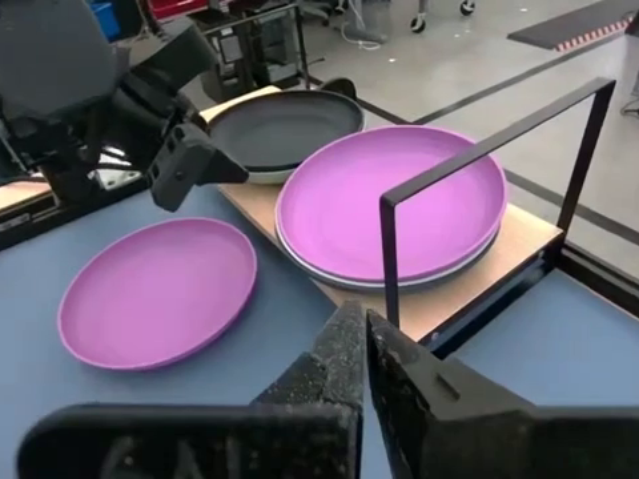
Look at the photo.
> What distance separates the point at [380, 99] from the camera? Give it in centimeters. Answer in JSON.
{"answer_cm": 262.8}
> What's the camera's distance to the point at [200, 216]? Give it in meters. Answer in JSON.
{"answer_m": 0.533}
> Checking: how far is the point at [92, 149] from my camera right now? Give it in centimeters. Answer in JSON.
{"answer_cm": 30.9}
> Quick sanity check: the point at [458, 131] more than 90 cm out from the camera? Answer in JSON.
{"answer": true}
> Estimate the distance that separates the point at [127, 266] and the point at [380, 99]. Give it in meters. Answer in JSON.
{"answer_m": 2.409}
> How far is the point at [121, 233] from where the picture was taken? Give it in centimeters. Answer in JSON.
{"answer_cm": 52.4}
